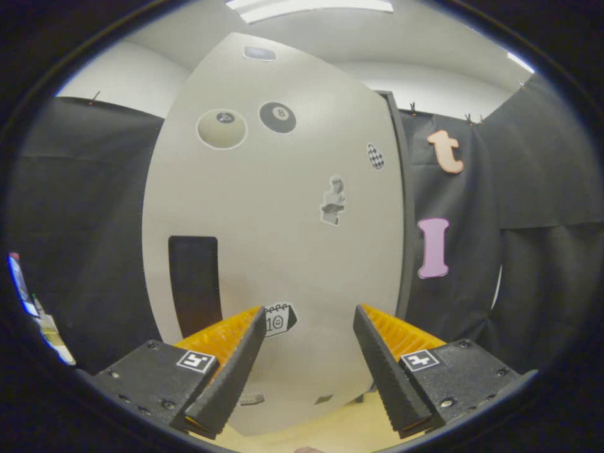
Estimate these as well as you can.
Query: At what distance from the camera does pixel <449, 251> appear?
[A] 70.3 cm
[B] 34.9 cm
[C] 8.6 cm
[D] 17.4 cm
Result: A
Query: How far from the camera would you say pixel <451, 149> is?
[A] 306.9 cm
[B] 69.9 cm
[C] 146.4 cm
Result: B
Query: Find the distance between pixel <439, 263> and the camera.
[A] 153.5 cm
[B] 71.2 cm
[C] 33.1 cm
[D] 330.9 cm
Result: B
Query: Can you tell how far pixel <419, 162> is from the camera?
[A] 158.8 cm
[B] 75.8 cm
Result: B
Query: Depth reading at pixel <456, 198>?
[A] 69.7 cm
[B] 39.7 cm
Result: A
